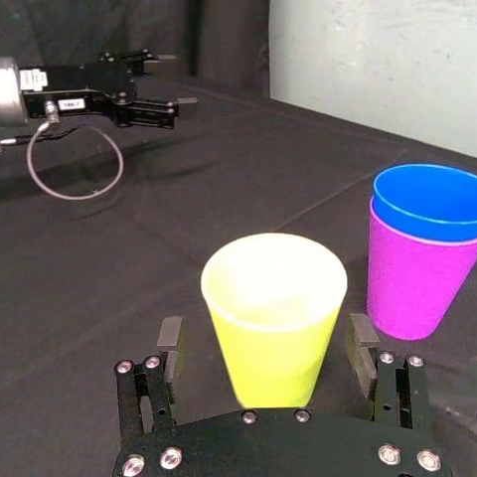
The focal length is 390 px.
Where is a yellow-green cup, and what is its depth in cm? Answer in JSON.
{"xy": [272, 287], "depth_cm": 20.5}
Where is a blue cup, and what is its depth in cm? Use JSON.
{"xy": [429, 201], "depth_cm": 23.2}
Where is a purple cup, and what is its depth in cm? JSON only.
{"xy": [418, 275], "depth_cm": 20.2}
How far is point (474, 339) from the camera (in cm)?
23.9
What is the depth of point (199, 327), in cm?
25.8
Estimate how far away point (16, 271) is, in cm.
31.3
